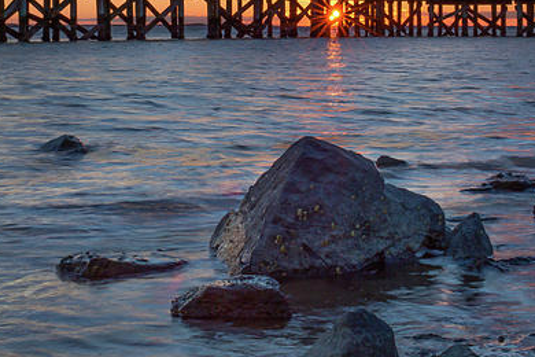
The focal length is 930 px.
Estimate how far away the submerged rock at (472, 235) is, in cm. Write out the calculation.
Endpoints: (472, 213), (472, 265)
Actual size ≈ 32.1 cm
Size in the image = 265 - 213 = 52 px
Depth = focal length × actual size / size in the image = 930 × 32.1 / 52 = 574.1 cm
